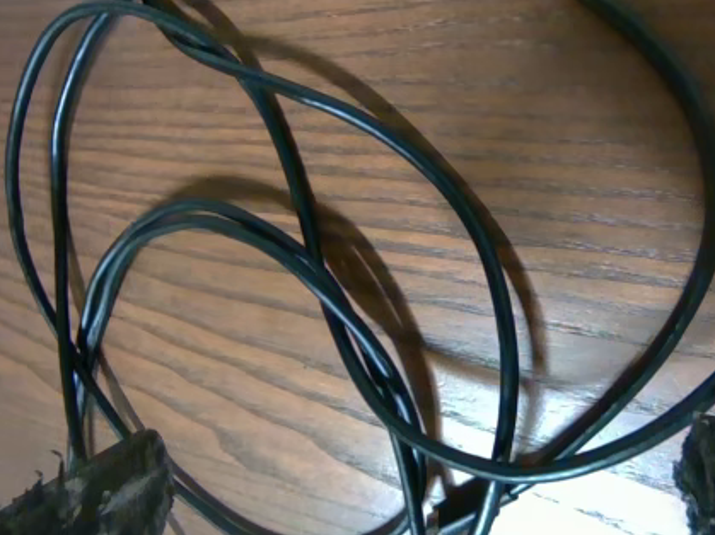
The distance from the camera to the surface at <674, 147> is 12.2 cm.
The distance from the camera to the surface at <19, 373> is 26.7 cm.
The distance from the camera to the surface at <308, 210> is 17.2 cm.
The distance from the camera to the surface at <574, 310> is 13.8 cm.
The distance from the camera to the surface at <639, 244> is 12.9 cm.
